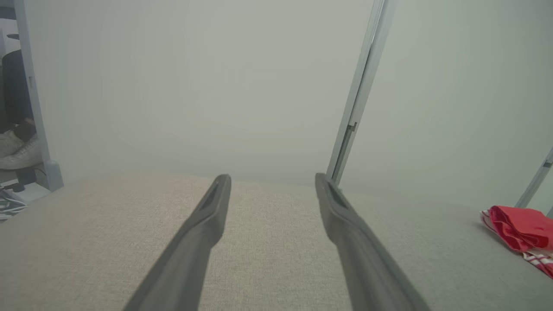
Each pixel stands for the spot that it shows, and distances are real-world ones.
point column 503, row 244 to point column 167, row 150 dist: 89.8 centimetres.
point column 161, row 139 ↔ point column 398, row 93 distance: 82.0 centimetres.
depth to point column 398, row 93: 72.6 centimetres.
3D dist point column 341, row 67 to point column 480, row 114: 58.5 centimetres.
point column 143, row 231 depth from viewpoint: 28.6 centimetres.
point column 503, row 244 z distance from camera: 40.1 centimetres.
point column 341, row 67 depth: 66.9 centimetres.
